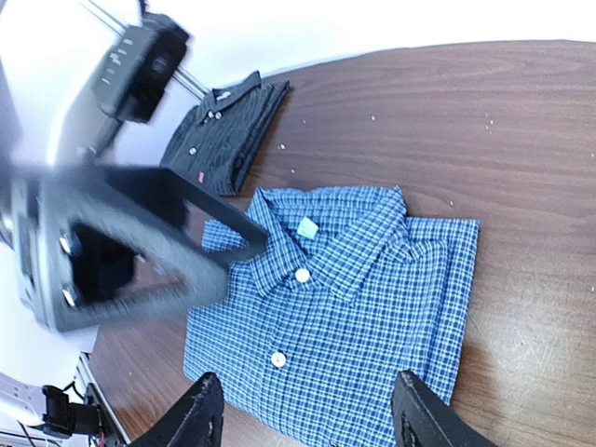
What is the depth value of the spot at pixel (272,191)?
0.348 metres
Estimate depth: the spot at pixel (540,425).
0.149 metres
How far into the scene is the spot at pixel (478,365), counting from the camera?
0.198 metres
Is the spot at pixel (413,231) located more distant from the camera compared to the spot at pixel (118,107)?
yes
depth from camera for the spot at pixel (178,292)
0.104 metres
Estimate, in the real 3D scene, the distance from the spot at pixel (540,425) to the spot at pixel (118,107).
0.325 metres
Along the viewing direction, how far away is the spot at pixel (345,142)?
0.374 metres
